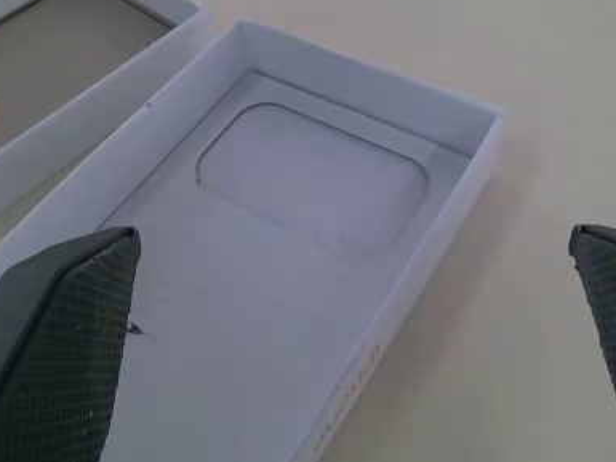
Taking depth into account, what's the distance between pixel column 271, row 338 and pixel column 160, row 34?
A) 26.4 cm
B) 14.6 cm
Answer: B
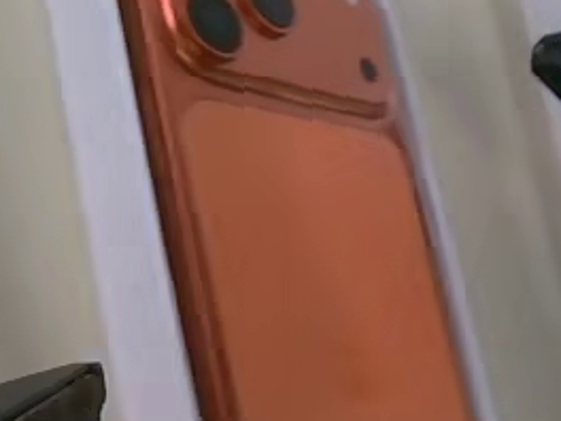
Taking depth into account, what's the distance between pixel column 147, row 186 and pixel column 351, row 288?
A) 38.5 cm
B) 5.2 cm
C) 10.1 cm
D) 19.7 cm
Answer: B
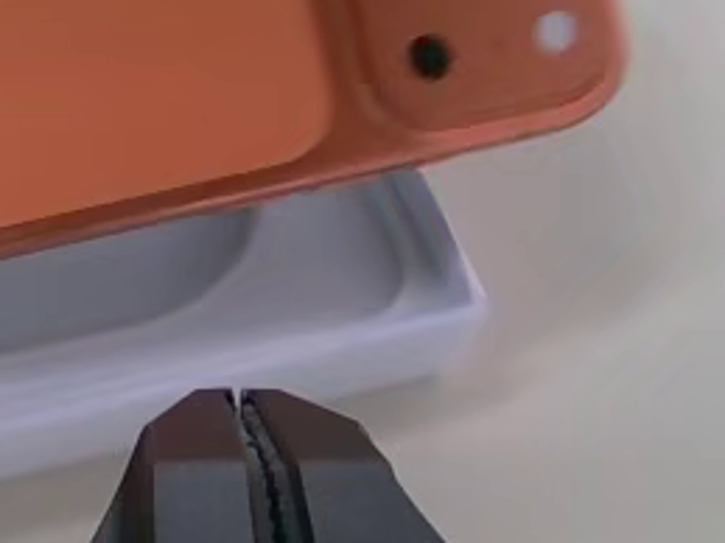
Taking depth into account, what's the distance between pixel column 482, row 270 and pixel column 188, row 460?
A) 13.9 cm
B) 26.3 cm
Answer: A
